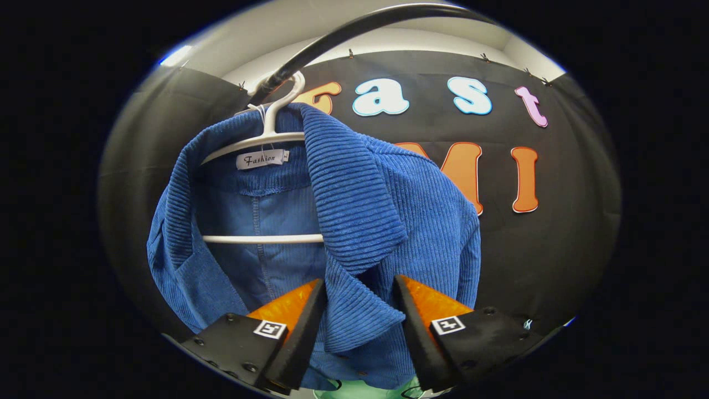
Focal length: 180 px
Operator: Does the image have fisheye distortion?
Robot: Yes, strong fisheye distortion
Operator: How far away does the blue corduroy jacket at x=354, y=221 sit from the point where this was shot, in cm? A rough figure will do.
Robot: 10
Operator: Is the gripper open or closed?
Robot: The gripper is open, with a gap between its jaws.
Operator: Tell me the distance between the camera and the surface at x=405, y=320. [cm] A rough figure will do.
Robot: 8
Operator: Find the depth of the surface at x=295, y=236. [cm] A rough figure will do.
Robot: 14
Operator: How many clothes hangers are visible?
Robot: One
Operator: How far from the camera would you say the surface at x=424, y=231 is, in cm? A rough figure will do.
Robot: 14
